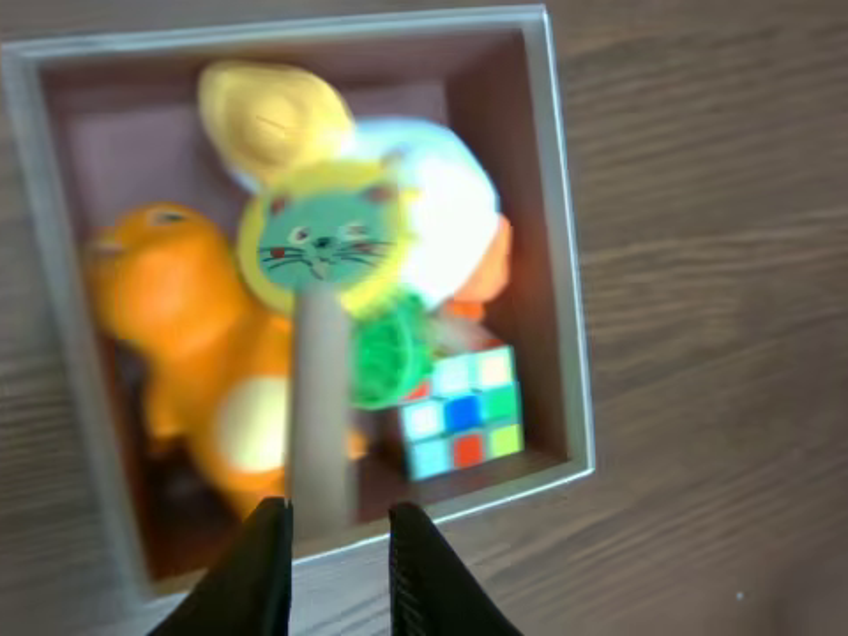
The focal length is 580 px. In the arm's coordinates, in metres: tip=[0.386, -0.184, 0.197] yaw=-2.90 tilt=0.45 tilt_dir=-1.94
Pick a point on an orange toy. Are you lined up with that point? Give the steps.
Orange toy: pixel (182, 311)
Where the gripper would land: (247, 373)
Offset right in the picture ≈ -0.025 m
Offset up in the picture ≈ 0.025 m
Picture right, in the arm's axes = (cos(yaw), sin(yaw)) = (cos(-2.90), sin(-2.90)) = (-0.971, -0.239)
Picture up, in the arm's axes = (-sin(yaw), cos(yaw)) = (0.239, -0.971)
Move = offset right · picture right + offset up · picture up = -0.025 · (-0.971, -0.239) + 0.025 · (0.239, -0.971) = (0.030, -0.018) m
New position = tip + move = (0.386, -0.184) + (0.030, -0.018) = (0.416, -0.202) m
Length of the move = √(0.030² + (-0.018)²) = 0.035 m
Lined up (within 0.02 m)? 0.035 ≥ 0.02, so no
